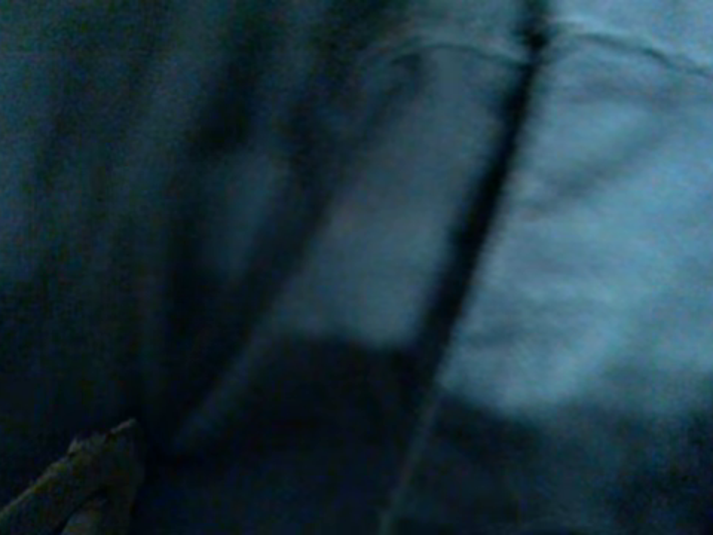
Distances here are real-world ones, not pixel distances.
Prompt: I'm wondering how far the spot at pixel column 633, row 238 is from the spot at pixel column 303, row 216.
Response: They're about 74 millimeters apart.

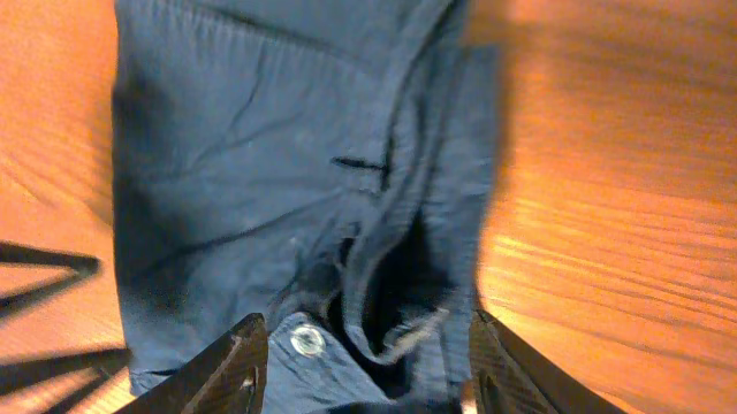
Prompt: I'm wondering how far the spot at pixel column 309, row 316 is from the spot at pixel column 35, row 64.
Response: They're about 333 millimeters apart.

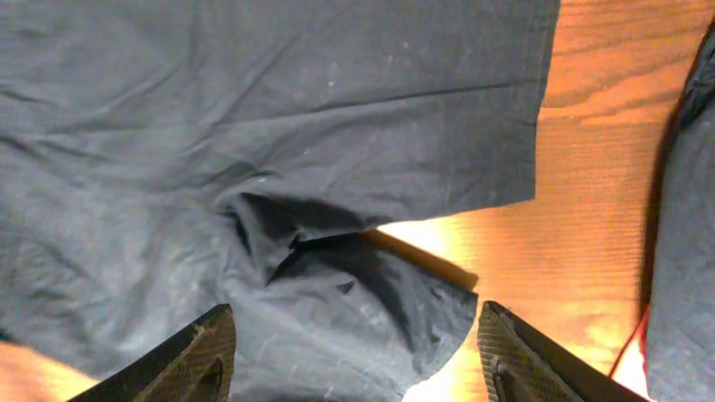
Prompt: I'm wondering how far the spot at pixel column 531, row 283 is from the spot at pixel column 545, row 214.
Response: They're about 68 millimeters apart.

